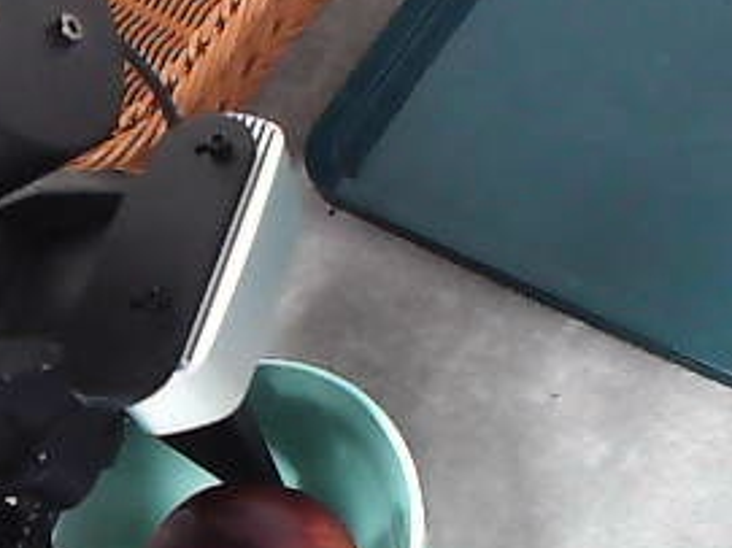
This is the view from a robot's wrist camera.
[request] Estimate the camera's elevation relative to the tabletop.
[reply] 36.5 cm.
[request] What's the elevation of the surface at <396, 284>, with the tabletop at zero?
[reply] 0.0 cm.
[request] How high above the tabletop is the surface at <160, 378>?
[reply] 16.7 cm.
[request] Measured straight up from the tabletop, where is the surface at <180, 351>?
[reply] 16.8 cm.
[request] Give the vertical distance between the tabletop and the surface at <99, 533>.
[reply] 5.5 cm.
